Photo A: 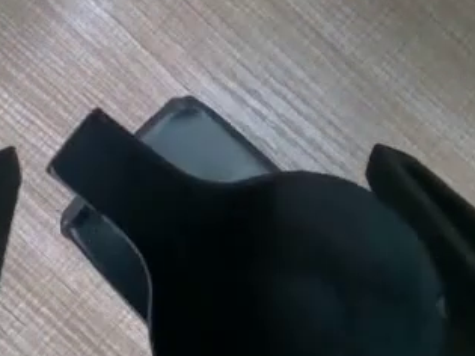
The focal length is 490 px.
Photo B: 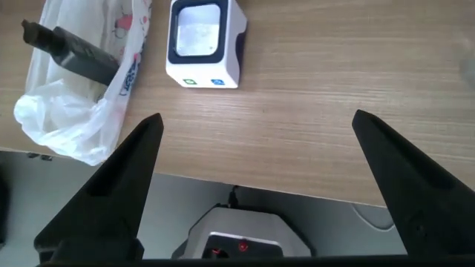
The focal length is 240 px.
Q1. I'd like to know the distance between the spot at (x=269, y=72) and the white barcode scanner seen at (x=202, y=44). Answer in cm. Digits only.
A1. 9.9

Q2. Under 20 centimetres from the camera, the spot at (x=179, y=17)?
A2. nope

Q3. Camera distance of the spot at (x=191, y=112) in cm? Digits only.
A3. 36.4

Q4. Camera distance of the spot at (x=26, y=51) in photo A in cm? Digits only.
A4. 16.2

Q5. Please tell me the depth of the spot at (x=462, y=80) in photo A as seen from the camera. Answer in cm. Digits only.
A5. 19.8

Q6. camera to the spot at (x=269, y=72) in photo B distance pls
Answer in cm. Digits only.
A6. 34.2

